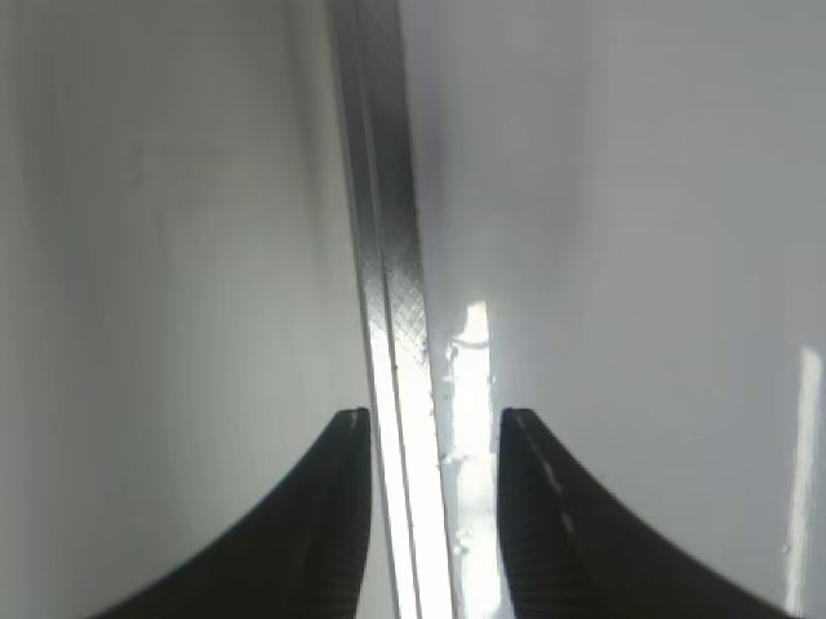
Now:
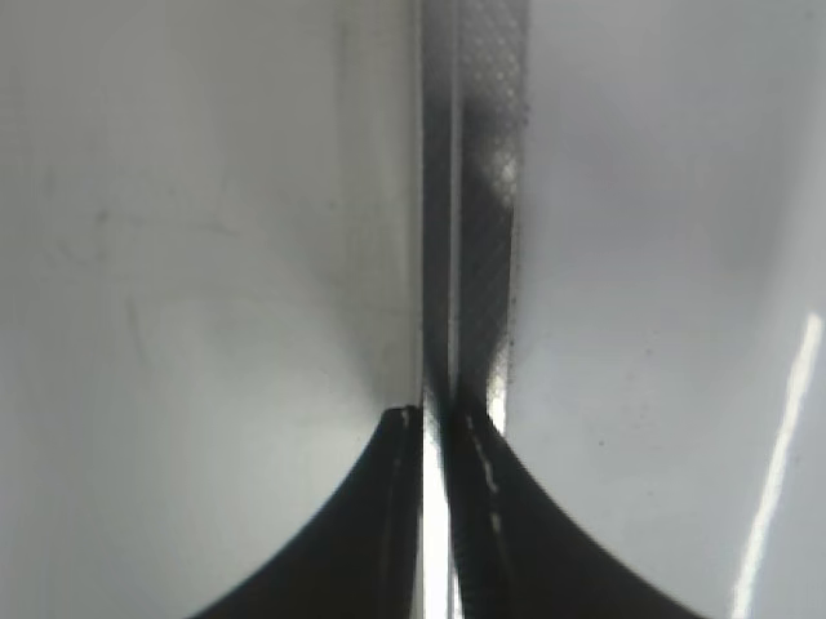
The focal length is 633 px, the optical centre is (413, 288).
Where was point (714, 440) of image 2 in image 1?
[571, 293]
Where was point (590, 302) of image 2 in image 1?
[467, 192]
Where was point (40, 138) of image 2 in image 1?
[104, 102]
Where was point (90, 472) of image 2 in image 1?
[134, 345]
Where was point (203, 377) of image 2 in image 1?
[211, 265]
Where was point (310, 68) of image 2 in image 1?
[271, 47]
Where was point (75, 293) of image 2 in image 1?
[125, 207]
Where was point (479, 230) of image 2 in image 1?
[387, 145]
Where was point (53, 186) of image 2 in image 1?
[112, 133]
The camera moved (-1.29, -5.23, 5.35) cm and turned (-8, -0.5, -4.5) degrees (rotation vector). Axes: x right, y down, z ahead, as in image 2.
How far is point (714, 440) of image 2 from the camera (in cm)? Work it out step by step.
In image 1: (571, 293)
Lens distortion: small
Without the rotation = (571, 293) rotated by (8, 0.5, 4.5) degrees = (581, 217)
Parallax in y = 217 - 440 = -223 px
Pixels from centre = 217 - 288 = -71 px
Depth = (focal length * move down - pixels from centre * move ahead) / parallax = (633 * (-5.23) - (-71) * 5.35) / (-223) = (-3310.59 - (-379.85)) / (-223) = -2930.74 / (-223) = 13.1 cm
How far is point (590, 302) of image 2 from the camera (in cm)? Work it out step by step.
In image 1: (467, 192)
Lens distortion: small
Without the rotation = (467, 192) rotated by (8, 0.5, 4.5) degrees = (486, 104)
Parallax in y = 104 - 302 = -198 px
Pixels from centre = 104 - 288 = -184 px
Depth = (focal length * move down - pixels from centre * move ahead) / parallax = (633 * (-5.23) - (-184) * 5.35) / (-198) = (-3310.59 - (-984.4)) / (-198) = -2326.19 / (-198) = 11.7 cm
